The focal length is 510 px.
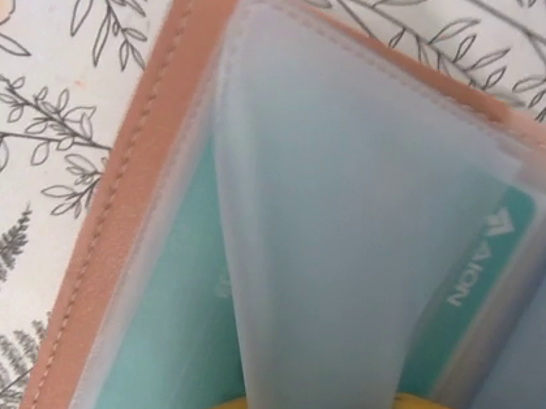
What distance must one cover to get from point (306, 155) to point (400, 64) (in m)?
0.023

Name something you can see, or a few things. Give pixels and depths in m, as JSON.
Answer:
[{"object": "teal card marked AION", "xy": [482, 268], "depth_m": 0.086}, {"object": "tan-brown card holder", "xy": [124, 184], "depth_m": 0.099}]

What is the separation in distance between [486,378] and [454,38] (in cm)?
6.1

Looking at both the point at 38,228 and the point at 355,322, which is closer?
the point at 355,322

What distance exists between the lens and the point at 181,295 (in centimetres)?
9.5

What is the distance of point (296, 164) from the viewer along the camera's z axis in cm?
8.6

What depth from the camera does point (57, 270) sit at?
0.344 feet

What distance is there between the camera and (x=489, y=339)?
0.088m

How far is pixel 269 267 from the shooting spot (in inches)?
3.39

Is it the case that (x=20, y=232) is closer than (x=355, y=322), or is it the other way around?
(x=355, y=322)

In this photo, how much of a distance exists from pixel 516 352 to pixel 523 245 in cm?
2.0

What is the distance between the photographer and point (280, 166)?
8.6cm

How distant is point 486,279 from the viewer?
3.37 inches

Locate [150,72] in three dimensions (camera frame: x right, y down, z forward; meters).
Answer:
(-0.022, -0.024, 0.096)

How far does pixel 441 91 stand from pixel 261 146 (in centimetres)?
3.2

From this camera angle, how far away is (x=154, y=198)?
0.316 feet

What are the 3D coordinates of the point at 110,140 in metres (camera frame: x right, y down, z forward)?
(-0.030, -0.012, 0.100)
